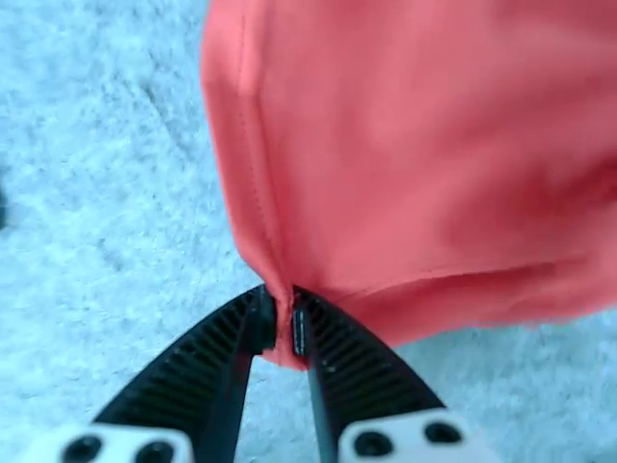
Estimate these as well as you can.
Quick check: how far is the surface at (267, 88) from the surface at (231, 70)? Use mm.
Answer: 13
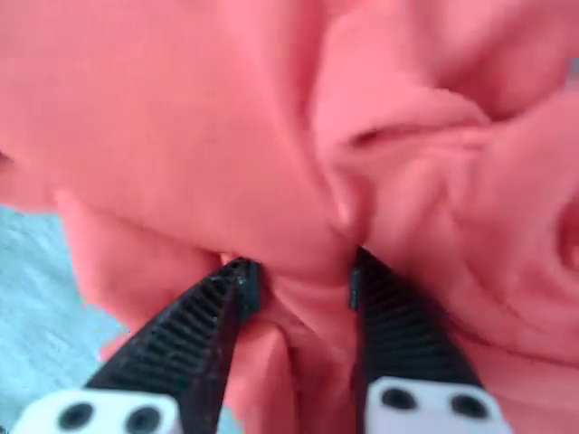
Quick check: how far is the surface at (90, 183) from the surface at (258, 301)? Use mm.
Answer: 59
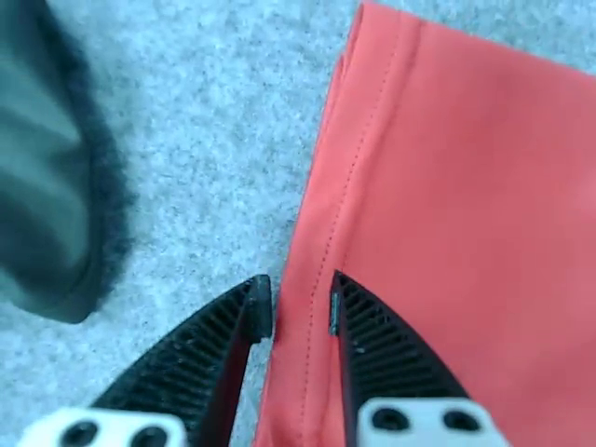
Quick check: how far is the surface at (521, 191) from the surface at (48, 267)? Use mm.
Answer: 139
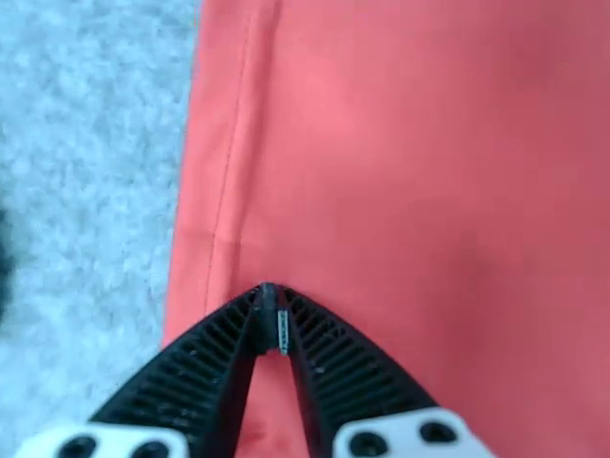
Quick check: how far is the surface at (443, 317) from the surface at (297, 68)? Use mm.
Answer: 84
